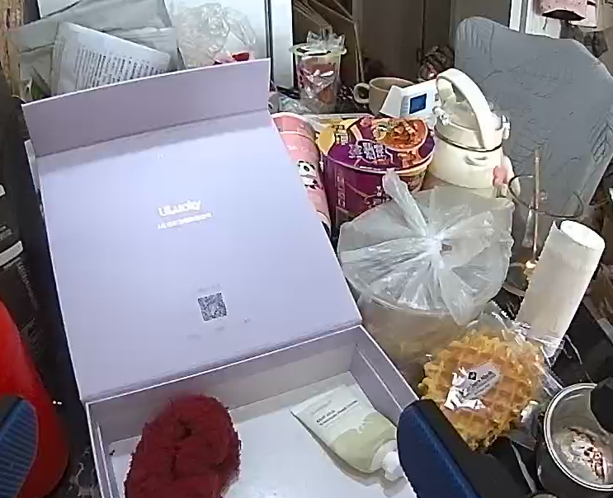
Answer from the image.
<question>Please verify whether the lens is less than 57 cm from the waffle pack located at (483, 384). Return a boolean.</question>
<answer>true</answer>
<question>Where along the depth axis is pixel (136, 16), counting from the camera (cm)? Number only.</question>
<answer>50.7</answer>
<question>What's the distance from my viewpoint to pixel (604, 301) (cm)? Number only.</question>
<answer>156.9</answer>
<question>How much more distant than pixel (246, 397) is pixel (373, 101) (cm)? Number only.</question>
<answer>43.4</answer>
